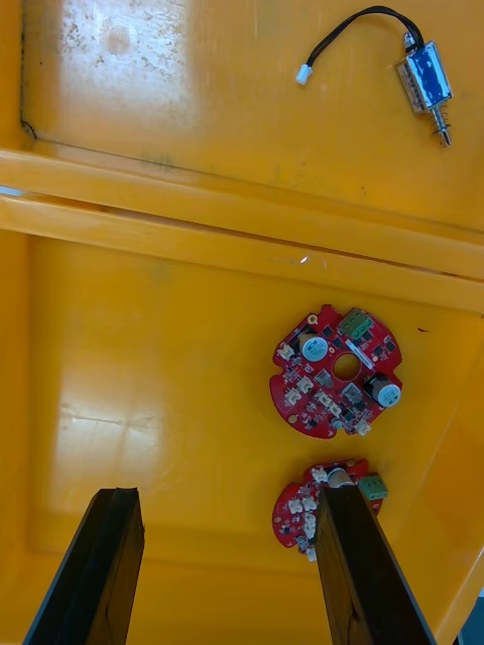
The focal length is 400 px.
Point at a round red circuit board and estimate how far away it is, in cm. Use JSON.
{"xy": [308, 390], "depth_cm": 26.0}
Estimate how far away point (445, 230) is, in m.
0.23
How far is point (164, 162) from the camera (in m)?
0.22
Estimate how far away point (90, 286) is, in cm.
24.6
